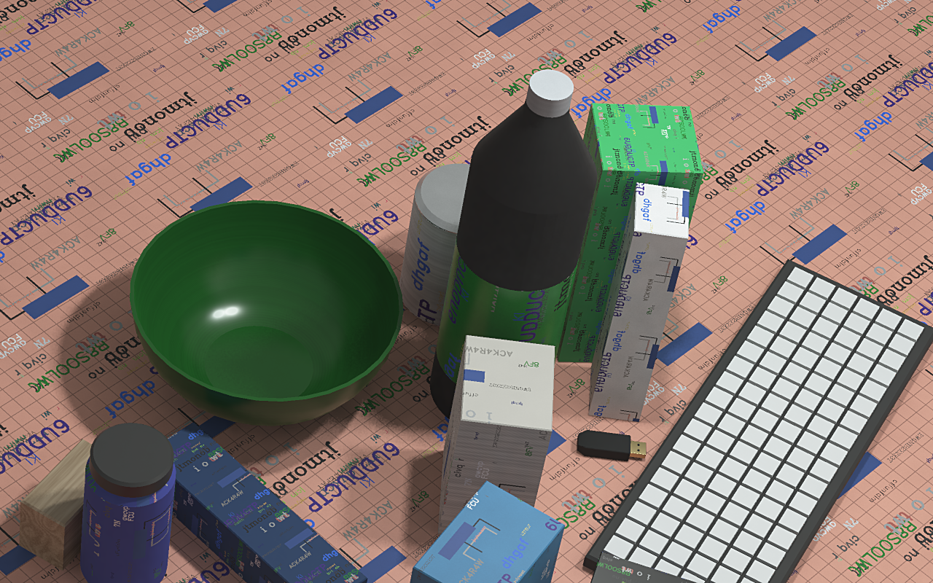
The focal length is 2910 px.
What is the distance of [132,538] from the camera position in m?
1.947

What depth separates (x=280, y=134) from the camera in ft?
7.656

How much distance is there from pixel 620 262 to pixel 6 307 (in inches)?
18.14

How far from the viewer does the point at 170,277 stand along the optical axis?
84.81 inches

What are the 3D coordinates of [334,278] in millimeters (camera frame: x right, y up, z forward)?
(-99, 10, 2181)

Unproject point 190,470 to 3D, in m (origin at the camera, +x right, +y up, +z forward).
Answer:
(-0.193, -0.125, 2.035)

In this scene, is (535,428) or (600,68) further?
(600,68)

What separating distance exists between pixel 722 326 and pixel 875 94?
32.1cm

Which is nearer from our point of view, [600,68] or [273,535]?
[273,535]

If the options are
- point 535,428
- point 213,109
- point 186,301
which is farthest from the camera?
point 213,109

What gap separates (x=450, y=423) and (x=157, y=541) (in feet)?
0.804

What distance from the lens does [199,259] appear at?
217.0cm

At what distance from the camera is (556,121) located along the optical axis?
1956 millimetres

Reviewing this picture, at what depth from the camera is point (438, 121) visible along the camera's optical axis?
2.368m

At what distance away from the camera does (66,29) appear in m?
2.385

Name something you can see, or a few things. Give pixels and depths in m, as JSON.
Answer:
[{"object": "keyboard", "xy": [769, 436], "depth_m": 2.162}, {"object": "plug", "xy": [609, 446], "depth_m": 2.139}]

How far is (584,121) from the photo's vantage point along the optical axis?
239.1 cm

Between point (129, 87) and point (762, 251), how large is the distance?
0.524 m
